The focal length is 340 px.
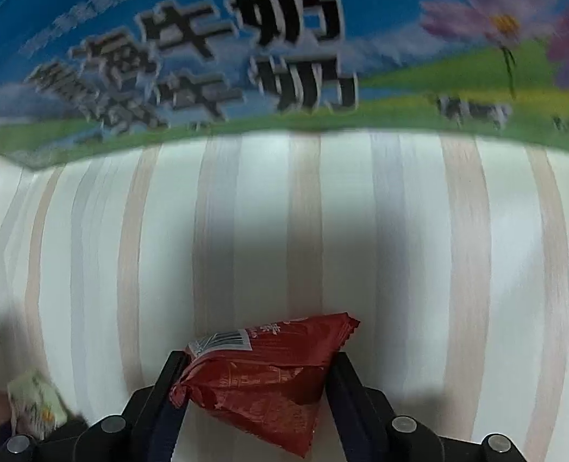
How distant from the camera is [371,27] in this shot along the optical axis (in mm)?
81

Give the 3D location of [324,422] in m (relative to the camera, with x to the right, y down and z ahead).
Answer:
(0.016, 0.069, 0.108)

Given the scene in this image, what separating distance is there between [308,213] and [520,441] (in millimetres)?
125

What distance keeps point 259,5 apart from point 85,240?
0.124 meters

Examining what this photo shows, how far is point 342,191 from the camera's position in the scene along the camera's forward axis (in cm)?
11.9

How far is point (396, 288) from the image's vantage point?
109 mm

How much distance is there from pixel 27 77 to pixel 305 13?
0.112 meters

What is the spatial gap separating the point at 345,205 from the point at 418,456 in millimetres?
84

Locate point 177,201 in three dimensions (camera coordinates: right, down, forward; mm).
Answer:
(-43, -12, 130)

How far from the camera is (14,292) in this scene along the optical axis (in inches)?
5.68

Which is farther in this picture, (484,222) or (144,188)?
(144,188)

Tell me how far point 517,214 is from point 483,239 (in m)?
0.019

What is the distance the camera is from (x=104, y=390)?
121 mm

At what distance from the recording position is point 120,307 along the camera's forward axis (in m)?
0.126

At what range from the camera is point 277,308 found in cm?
11.4

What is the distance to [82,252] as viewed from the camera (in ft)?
0.447

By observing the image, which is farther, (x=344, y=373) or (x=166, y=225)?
(x=166, y=225)

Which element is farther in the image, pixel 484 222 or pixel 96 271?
pixel 96 271

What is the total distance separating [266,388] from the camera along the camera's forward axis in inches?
3.73

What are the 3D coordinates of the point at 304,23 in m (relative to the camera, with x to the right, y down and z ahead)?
(0.007, -0.060, 0.083)

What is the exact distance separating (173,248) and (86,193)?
0.206 ft
